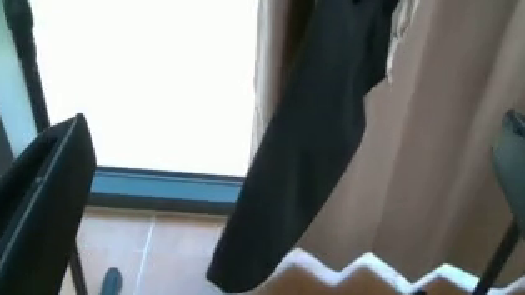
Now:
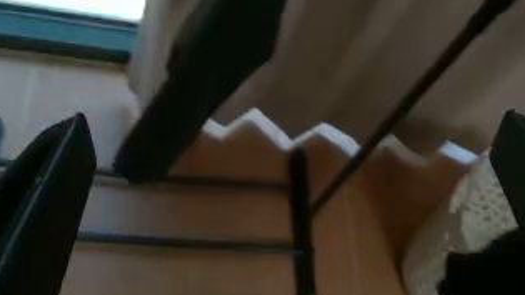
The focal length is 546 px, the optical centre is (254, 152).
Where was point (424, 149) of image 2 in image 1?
out of view
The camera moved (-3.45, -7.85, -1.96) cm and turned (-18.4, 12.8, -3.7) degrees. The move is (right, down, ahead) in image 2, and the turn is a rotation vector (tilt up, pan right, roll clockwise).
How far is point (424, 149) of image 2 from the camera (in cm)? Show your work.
Same point in image 1: out of view, so can't triangulate
Depth by eye ≈ 143.9 cm
